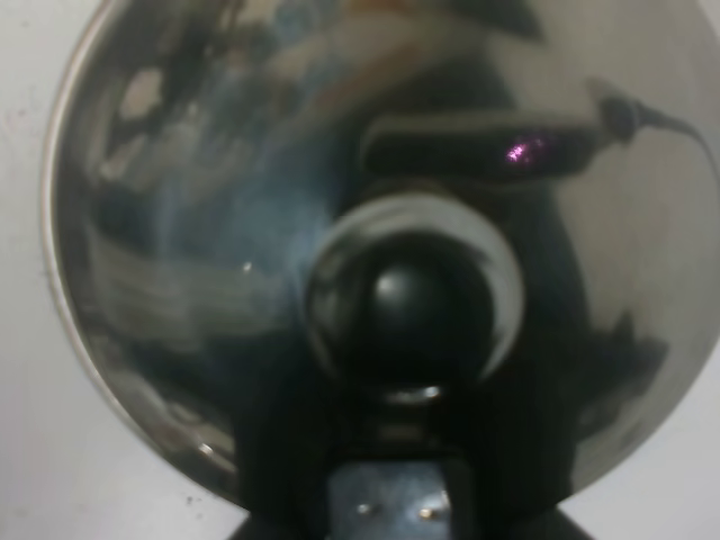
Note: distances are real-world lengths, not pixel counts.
The point at (x=208, y=505) lies at a distance from the point at (x=8, y=381) of about 107 mm.
The camera's distance to the point at (x=208, y=505) comes out to 286 mm.
The point at (x=8, y=381) is farther from the camera than the point at (x=36, y=152) by 31 mm.
The distance between the lens and the point at (x=71, y=437) is 235 mm.
The vector from the point at (x=71, y=437) to the point at (x=36, y=152) has a length of 104 mm.
The distance between the lens and the point at (x=62, y=398) is 225 mm.
Comparing the point at (x=24, y=516) with the point at (x=12, y=333), the nearer to the camera is the point at (x=12, y=333).
